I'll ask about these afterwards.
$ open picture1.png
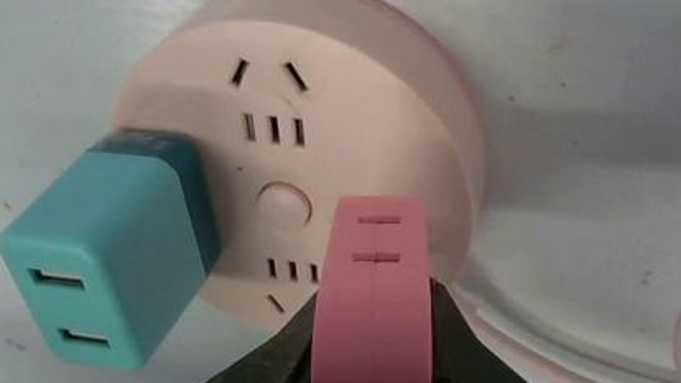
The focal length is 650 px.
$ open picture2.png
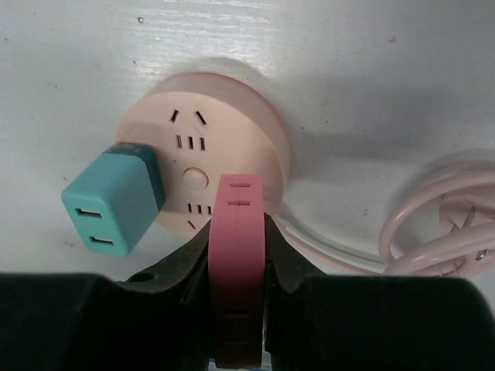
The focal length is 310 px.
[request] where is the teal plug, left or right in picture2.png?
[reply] left
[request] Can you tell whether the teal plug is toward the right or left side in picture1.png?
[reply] left
